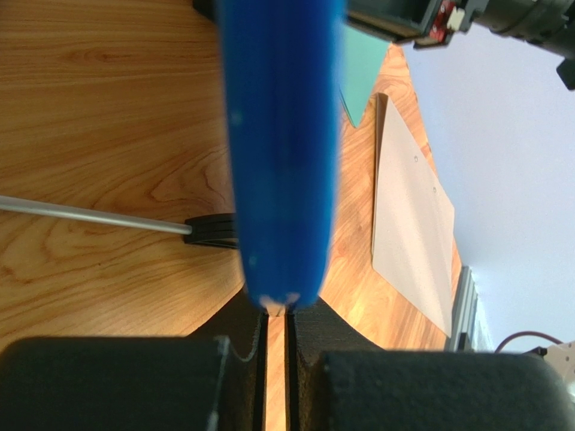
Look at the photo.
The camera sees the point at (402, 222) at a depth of 49.9 centimetres.
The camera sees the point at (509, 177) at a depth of 70.8 centimetres.
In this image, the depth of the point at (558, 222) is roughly 70.9 centimetres.
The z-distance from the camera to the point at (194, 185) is 21.4 centimetres.
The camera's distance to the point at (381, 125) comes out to 49.3 centimetres.
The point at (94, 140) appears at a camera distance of 16.9 centimetres.
